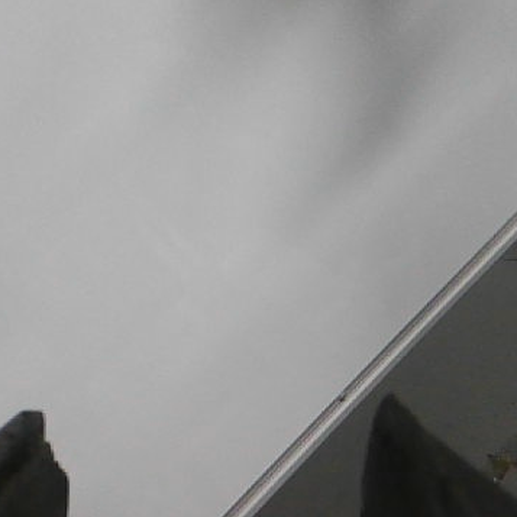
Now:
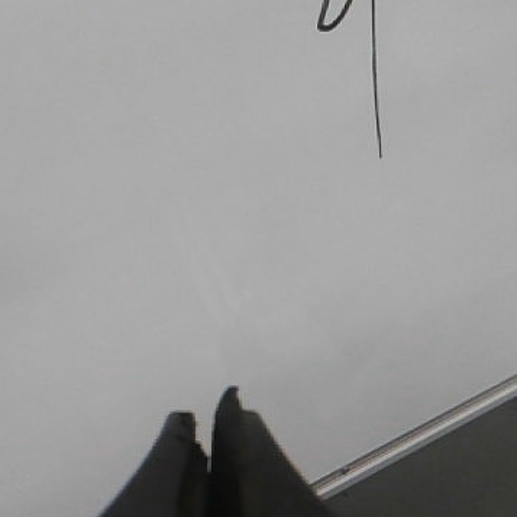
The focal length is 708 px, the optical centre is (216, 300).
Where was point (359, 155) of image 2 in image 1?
[251, 76]
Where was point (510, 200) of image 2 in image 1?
[426, 70]
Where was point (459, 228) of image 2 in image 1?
[382, 116]
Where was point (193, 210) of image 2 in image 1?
[92, 195]
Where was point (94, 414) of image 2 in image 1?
[65, 435]
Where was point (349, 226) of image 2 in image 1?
[265, 155]
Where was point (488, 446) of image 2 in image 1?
[488, 303]
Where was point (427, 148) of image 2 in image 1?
[321, 44]
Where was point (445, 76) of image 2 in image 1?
out of view
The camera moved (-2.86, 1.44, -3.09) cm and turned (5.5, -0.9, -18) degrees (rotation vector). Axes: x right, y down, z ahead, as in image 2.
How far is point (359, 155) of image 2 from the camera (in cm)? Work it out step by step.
Same point in image 1: (251, 76)
Lens distortion: small
With the camera's turn undone = (251, 76) rotated by (-5.5, 0.9, 18) degrees = (317, 170)
Parallax in x = 317 - 359 = -42 px
Pixels from centre = 317 - 216 = 101 px
Depth = (focal length * move right - pixels from centre * move ahead) / parallax = (708 * (-2.86) - 101 * (-3.09)) / (-42) = (-2024.88 - (-312.09)) / (-42) = -1712.79 / (-42) = 40.8 cm
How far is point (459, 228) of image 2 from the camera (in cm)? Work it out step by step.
Same point in image 1: (382, 116)
Lens distortion: small
With the camera's turn undone = (382, 116) rotated by (-5.5, 0.9, 18) degrees = (429, 246)
Parallax in x = 429 - 459 = -30 px
Pixels from centre = 429 - 216 = 213 px
Depth = (focal length * move right - pixels from centre * move ahead) / parallax = (708 * (-2.86) - 213 * (-3.09)) / (-30) = (-2024.88 - (-658.17)) / (-30) = -1366.71 / (-30) = 45.6 cm
